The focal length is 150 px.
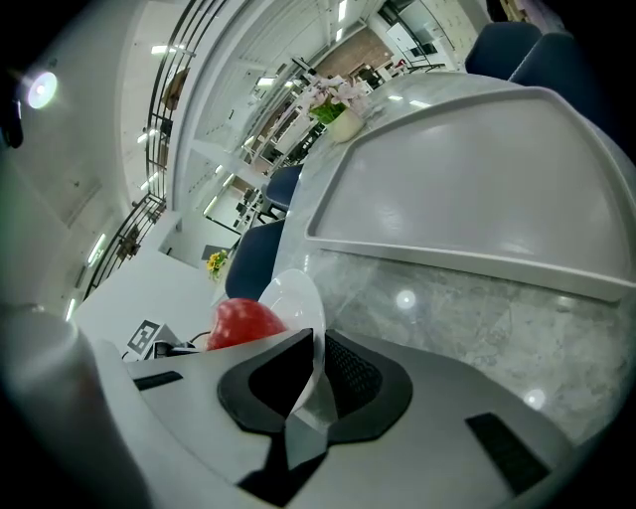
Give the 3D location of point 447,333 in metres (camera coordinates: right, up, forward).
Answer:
(0.099, -0.057, 0.087)

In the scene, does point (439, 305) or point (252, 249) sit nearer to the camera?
point (439, 305)

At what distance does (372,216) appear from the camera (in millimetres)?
186

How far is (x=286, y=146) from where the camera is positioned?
2.158 meters

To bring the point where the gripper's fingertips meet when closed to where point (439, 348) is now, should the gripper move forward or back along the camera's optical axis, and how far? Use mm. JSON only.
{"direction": "back", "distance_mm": 20}

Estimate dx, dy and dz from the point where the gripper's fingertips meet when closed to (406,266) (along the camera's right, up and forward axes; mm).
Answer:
(95, 45, 30)

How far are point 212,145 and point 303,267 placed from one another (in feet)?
10.996

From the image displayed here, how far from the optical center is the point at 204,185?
437.6cm

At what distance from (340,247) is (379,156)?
18.5cm

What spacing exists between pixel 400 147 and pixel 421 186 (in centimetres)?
10.8

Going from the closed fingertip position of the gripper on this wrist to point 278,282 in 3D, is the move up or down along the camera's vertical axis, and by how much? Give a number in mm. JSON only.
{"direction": "up", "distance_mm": 27}

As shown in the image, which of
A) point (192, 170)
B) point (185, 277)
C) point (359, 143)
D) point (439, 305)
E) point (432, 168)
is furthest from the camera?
point (192, 170)

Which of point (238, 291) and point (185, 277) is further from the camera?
point (185, 277)

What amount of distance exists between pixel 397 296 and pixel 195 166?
4.866 m

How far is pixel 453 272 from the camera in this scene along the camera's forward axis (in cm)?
10.1

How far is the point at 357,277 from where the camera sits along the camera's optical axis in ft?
0.590

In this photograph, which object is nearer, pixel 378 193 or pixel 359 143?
pixel 378 193

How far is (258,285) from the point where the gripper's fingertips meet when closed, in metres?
0.380

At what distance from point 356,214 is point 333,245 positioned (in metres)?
0.058

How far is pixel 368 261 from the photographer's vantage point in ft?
0.579

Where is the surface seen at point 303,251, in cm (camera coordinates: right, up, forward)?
(-3.1, 1.7, 30.9)

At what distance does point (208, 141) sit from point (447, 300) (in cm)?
363.9

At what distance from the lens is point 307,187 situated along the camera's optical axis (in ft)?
1.570

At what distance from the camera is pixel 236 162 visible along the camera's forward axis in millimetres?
2358

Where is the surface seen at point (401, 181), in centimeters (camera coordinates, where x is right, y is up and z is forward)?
(10.9, 10.1, 16.9)

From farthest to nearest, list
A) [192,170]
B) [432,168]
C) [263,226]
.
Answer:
[192,170] > [263,226] > [432,168]

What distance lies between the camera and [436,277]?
111 mm
